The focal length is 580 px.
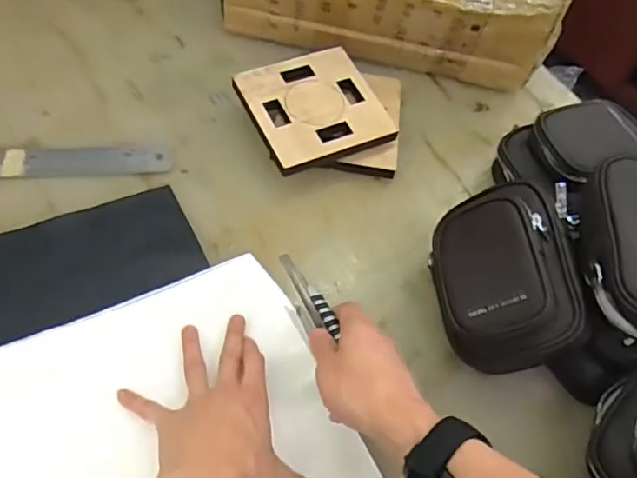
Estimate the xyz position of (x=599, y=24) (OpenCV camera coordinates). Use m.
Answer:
(0.970, -0.740, 1.990)

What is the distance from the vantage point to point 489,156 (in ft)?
2.428

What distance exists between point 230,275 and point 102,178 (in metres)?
0.191

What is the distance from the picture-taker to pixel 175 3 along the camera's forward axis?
805 mm

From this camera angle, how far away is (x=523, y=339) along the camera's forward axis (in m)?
0.510

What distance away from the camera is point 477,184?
712mm

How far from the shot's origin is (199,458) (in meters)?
0.402

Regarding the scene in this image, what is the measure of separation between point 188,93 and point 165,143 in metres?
0.083

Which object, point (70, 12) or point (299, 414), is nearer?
point (299, 414)

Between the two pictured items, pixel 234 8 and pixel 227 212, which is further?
pixel 234 8

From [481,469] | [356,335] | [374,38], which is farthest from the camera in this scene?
[374,38]

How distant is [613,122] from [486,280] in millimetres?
324

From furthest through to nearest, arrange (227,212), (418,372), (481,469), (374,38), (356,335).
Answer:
(374,38) > (227,212) > (418,372) > (356,335) > (481,469)

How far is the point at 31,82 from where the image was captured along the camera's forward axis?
2.338 feet

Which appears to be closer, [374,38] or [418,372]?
[418,372]

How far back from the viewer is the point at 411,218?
672mm

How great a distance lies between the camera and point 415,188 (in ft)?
2.262

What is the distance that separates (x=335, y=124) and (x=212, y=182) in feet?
0.522

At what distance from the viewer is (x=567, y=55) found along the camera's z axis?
2112 mm

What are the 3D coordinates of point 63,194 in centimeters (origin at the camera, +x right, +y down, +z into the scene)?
(-28.0, -4.9, 63.2)

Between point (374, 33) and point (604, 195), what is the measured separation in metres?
0.374

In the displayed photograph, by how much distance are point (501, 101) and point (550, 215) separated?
0.308 meters

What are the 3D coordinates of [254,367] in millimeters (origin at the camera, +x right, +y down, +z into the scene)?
(-58, 115, 519)
